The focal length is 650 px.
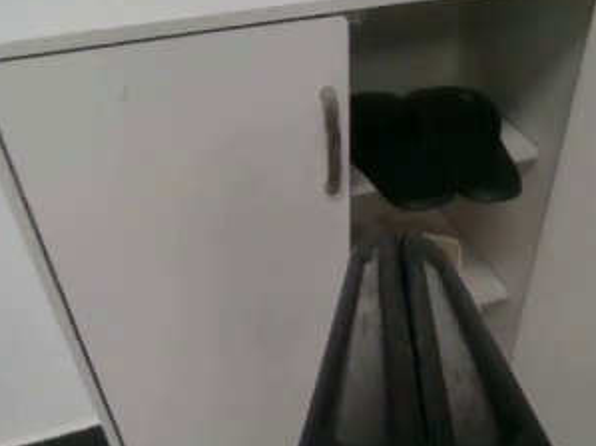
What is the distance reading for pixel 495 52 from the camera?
730 millimetres

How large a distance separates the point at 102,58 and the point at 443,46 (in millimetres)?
500

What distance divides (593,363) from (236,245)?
1.383 ft

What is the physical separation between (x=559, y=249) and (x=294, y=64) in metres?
0.366

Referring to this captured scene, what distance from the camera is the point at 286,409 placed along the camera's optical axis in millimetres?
670

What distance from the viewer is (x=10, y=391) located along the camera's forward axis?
916mm

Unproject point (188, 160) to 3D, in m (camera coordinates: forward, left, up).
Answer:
(0.475, 0.077, 0.044)

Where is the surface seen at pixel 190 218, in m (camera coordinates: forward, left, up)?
(0.503, 0.080, 0.003)

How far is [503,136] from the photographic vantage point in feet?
2.313

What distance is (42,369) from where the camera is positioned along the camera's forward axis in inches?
35.90

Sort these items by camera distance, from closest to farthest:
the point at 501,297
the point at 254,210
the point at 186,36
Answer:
the point at 186,36 → the point at 254,210 → the point at 501,297

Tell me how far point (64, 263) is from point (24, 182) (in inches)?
2.85

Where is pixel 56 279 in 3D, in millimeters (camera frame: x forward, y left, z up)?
(500, 179, -43)

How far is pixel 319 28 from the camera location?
450mm

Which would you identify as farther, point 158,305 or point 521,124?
point 521,124

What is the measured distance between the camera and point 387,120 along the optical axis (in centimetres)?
69.1

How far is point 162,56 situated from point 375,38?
0.405 meters

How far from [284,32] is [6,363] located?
26.09 inches

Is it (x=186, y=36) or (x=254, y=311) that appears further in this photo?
(x=254, y=311)

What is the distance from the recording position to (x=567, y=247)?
0.653m

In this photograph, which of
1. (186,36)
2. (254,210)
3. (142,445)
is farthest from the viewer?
(142,445)

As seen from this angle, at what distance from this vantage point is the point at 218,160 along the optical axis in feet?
1.582

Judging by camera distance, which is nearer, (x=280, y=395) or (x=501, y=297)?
(x=280, y=395)
